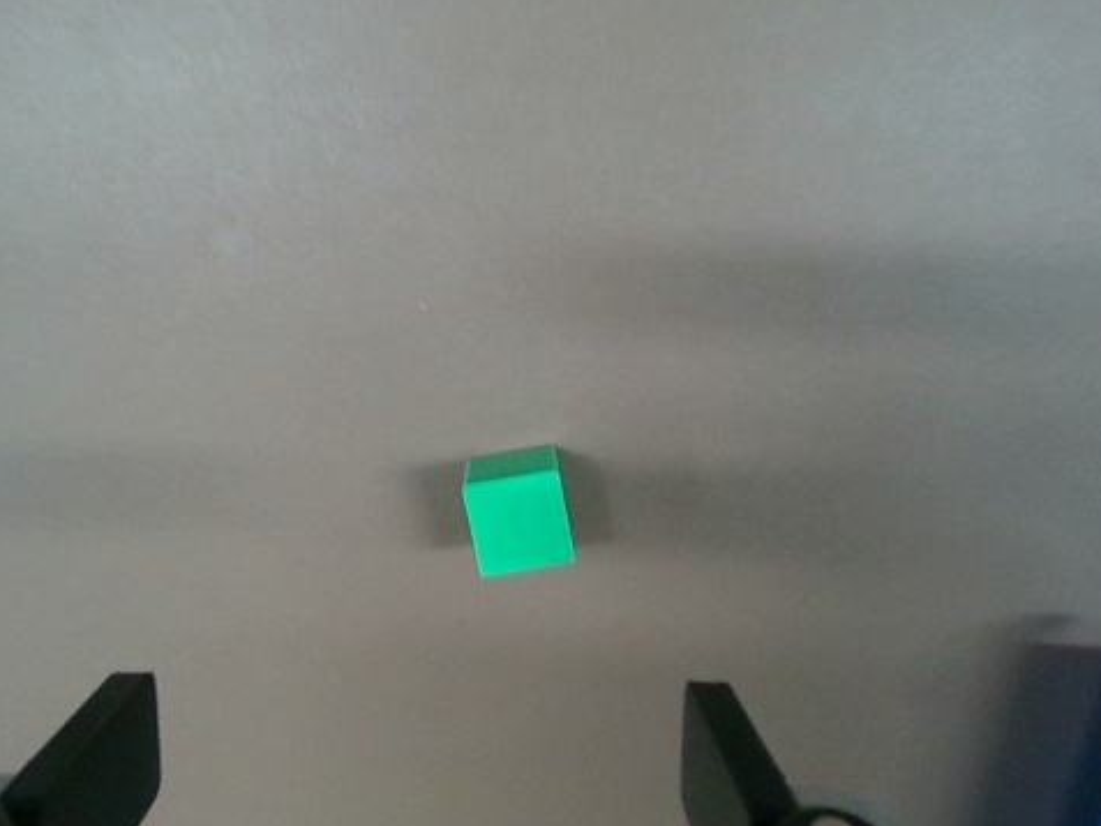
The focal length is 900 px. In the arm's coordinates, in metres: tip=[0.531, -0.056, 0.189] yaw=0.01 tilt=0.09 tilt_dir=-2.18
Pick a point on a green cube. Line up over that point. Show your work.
Green cube: pixel (513, 490)
Where the gripper would land: (470, 507)
Offset right in the picture ≈ 0.015 m
Offset up in the picture ≈ 0.006 m
Picture right, in the arm's axes = (cos(yaw), sin(yaw)) = (cos(0.01), sin(0.01)) = (1.000, 0.010)
Picture up, in the arm's axes = (-sin(yaw), cos(yaw)) = (-0.010, 1.000)
Move = offset right · picture right + offset up · picture up = 0.015 · (1.000, 0.010) + 0.006 · (-0.010, 1.000) = (0.015, 0.006) m
Target = tip + move = (0.531, -0.056) + (0.015, 0.006) = (0.546, -0.050) m
Length of the move = √(0.015² + 0.006²) = 0.016 m
Already lined up (within 0.02 m)? 0.016 < 0.02, so yes
